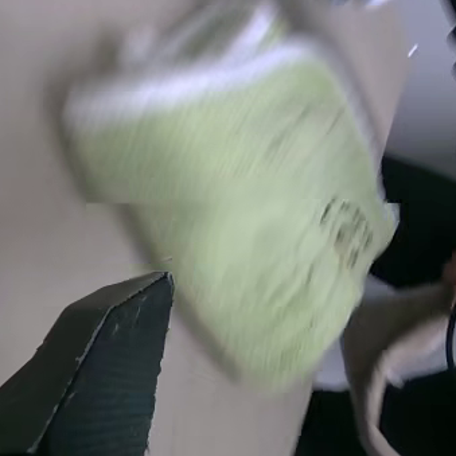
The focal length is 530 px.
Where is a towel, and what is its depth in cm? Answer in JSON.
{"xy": [228, 131], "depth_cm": 17.2}
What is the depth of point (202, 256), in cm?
17.9
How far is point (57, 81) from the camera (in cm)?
15.2
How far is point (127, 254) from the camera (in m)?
0.163
